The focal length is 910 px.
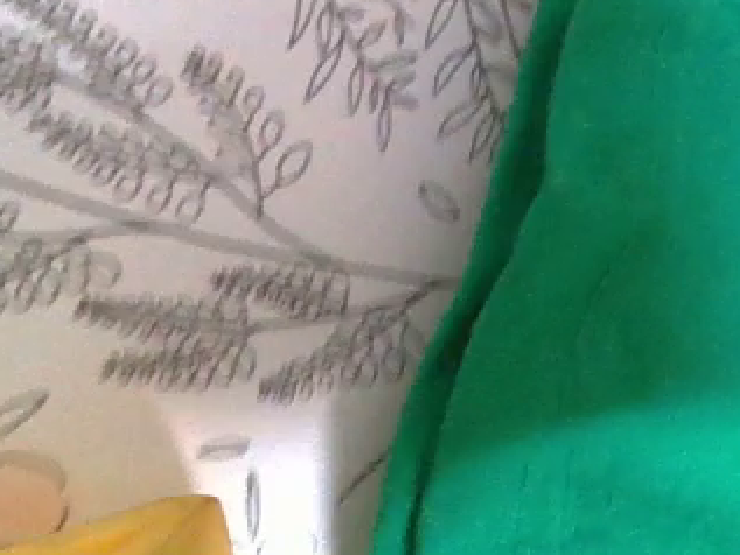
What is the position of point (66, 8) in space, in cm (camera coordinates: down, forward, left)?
(-2.7, 9.3, 3.0)

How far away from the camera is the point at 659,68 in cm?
10.8

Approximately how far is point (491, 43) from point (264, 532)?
0.06 m

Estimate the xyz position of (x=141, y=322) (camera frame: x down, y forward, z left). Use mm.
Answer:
(5, 100, 23)

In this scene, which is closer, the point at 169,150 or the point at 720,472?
the point at 169,150

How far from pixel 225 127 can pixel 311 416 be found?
34 mm

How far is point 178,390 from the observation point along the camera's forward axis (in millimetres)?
103

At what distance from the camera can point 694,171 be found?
111 millimetres

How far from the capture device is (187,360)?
0.10m

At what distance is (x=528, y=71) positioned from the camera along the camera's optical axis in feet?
0.34

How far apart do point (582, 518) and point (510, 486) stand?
0.037ft

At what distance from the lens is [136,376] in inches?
3.99

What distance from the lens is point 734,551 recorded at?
12.1 cm

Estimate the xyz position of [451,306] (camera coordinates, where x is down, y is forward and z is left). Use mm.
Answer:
(3, 108, -10)

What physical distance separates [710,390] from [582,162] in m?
0.04

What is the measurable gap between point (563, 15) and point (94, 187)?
56 millimetres

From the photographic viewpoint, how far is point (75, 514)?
0.10 metres

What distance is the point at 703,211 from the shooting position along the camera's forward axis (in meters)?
0.11

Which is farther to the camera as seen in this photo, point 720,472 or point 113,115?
point 720,472

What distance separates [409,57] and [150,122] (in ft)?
0.09

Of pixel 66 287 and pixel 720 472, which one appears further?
pixel 720 472
